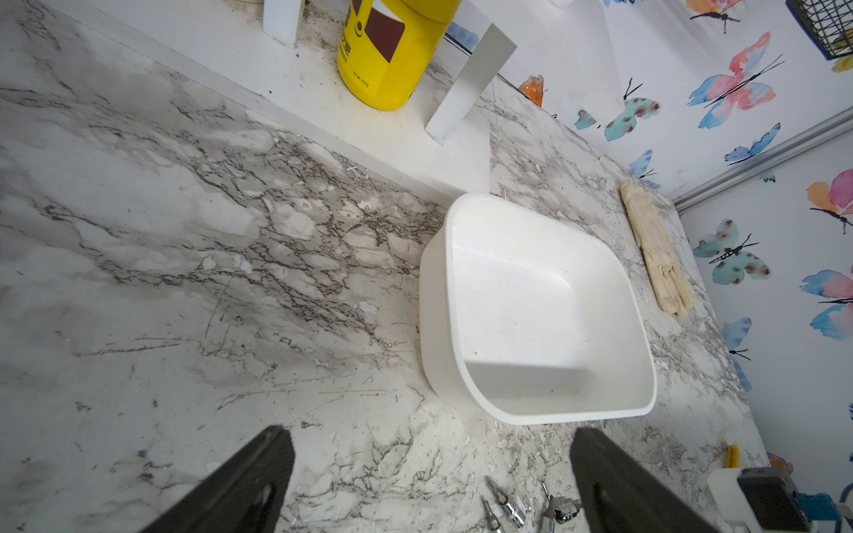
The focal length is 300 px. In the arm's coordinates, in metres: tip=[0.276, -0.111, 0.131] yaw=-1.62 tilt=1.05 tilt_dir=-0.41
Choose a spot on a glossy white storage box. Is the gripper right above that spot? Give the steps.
Glossy white storage box: pixel (534, 343)
Going straight down, the gripper lands at: (328, 438)
Offset right in the image ≈ 0.195 m
Offset up in the image ≈ 0.081 m
Image right, in the arm's axes = (cos(yaw), sin(yaw)) = (cos(-1.62), sin(-1.62)) = (-0.049, -0.999)
Image up, in the arm's axes = (-sin(yaw), cos(yaw)) = (0.999, -0.049)
Move = offset right · image right + offset up · image up = 0.195 · (-0.049, -0.999) + 0.081 · (0.999, -0.049) = (0.071, -0.199) m
Target = tip + move = (0.276, -0.111) + (0.071, -0.199) = (0.347, -0.310) m
Length of the move = √(0.071² + (-0.199)²) = 0.211 m
Lined up (within 0.02 m)? 0.211 ≥ 0.02, so no
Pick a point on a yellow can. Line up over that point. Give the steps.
Yellow can: pixel (392, 36)
Going straight down, the gripper lands at: (328, 438)
Offset right in the image ≈ -0.016 m (as if seen from straight overhead; perspective puts the point's pixel right of the landing spot)
Offset up in the image ≈ 0.249 m
Image right, in the arm's axes = (cos(yaw), sin(yaw)) = (cos(-1.62), sin(-1.62)) = (-0.049, -0.999)
Image up, in the arm's axes = (-sin(yaw), cos(yaw)) = (0.999, -0.049)
Move = offset right · image right + offset up · image up = -0.016 · (-0.049, -0.999) + 0.249 · (0.999, -0.049) = (0.250, 0.004) m
Target = tip + move = (0.276, -0.111) + (0.250, 0.004) = (0.526, -0.107) m
Length of the move = √(0.250² + 0.004²) = 0.250 m
Lined up before the move (within 0.02 m)? 0.250 ≥ 0.02, so no
